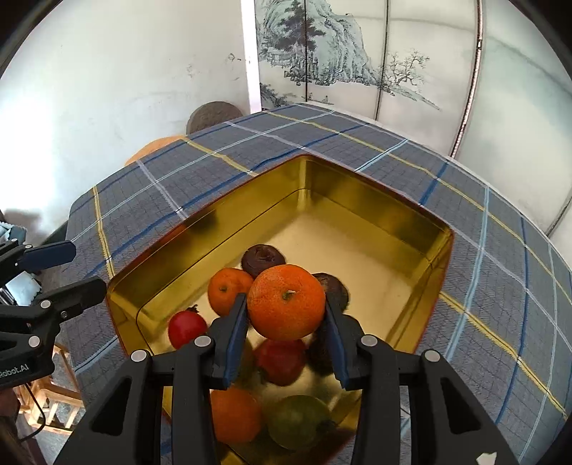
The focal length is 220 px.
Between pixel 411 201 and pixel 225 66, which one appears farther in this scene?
pixel 225 66

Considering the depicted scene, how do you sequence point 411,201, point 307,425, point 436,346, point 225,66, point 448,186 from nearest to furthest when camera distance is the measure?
point 307,425 → point 436,346 → point 411,201 → point 448,186 → point 225,66

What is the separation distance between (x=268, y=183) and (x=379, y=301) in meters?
0.149

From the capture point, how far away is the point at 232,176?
0.286m

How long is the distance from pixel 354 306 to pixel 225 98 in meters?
1.729

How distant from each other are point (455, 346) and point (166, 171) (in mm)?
436

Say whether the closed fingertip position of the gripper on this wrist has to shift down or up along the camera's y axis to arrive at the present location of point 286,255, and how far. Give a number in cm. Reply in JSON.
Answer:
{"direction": "up", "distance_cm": 2.5}

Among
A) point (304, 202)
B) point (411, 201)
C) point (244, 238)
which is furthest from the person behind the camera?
point (304, 202)

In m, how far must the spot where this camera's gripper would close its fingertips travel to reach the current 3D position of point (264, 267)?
0.041

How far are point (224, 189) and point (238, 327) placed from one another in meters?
0.216

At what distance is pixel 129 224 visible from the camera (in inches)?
9.21

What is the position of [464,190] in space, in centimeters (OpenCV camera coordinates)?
(31.1, -9.0, 27.4)

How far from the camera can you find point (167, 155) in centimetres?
35.6

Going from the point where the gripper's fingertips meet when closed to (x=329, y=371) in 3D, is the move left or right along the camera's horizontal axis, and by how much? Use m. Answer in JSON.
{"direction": "right", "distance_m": 0.030}

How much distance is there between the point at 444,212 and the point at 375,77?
0.945m

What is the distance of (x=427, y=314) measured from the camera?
0.359ft

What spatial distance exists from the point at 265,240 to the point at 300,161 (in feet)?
0.300

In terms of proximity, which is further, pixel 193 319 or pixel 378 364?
pixel 193 319

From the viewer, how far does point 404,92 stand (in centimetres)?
66.6

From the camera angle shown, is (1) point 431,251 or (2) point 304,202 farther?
(2) point 304,202

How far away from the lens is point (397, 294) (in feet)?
0.549

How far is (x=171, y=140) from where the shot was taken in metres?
0.805

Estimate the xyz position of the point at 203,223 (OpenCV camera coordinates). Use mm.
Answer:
(-67, -16, 175)

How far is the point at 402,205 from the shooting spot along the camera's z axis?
179mm

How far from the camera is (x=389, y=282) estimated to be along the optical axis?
17.5cm

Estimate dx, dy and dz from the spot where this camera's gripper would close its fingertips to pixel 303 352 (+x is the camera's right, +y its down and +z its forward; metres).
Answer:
(0.012, 0.032, -0.003)

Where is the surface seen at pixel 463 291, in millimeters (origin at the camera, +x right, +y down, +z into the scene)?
(179, 48, 161)
